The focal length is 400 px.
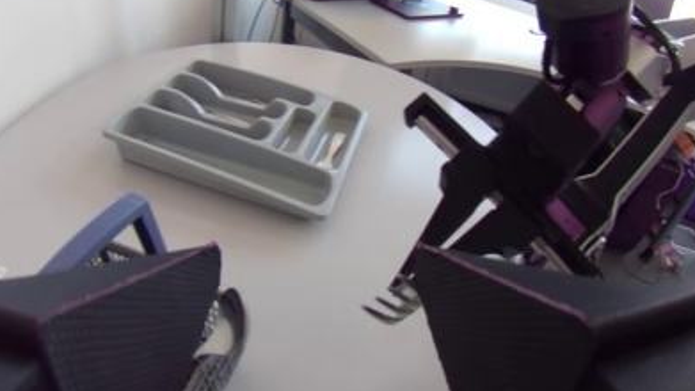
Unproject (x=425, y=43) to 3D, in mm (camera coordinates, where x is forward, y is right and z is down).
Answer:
(1130, 240, -448)

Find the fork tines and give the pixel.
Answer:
(390, 297)

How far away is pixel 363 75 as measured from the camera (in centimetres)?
89.2

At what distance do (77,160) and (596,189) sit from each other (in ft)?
2.384

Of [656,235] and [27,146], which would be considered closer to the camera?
[27,146]

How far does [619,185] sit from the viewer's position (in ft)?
1.274

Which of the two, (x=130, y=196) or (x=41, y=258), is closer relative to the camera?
(x=130, y=196)

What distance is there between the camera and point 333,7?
125.8 cm

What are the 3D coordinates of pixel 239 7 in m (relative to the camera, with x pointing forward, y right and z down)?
(0.894, -0.266, -0.462)

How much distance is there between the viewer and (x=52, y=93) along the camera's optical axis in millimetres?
653

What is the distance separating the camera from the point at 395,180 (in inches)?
25.00

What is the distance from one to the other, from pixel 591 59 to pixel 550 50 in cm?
2.8

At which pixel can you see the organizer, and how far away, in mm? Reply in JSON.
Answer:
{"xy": [237, 137], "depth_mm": 567}

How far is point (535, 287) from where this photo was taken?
0.221 feet

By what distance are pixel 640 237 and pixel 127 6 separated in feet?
7.182

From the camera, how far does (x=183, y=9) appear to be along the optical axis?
3.480 ft

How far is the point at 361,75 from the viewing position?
89.0 centimetres

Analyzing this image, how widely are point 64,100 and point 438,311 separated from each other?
0.823 meters

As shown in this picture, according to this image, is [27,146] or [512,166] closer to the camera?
[512,166]
